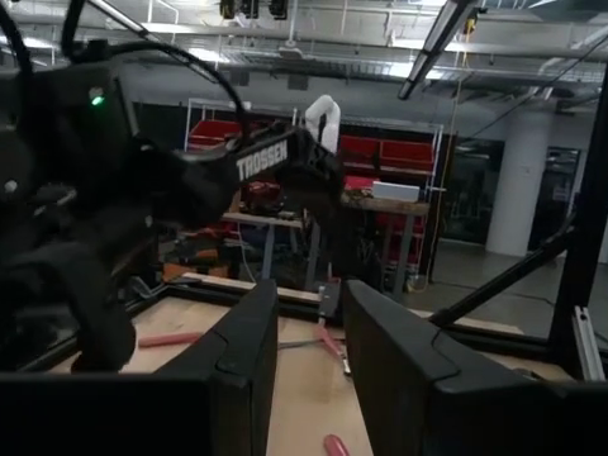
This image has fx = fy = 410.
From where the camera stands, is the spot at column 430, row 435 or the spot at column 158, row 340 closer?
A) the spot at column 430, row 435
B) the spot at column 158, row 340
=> A
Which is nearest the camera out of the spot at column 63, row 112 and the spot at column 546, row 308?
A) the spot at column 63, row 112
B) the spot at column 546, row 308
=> A
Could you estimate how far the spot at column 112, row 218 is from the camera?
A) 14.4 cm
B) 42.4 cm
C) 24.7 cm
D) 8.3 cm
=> C
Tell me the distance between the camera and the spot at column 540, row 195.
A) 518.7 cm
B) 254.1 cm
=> A
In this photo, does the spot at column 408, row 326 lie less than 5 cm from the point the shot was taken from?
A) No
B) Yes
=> A
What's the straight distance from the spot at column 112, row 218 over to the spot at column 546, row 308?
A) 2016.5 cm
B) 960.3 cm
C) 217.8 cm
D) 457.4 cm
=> D
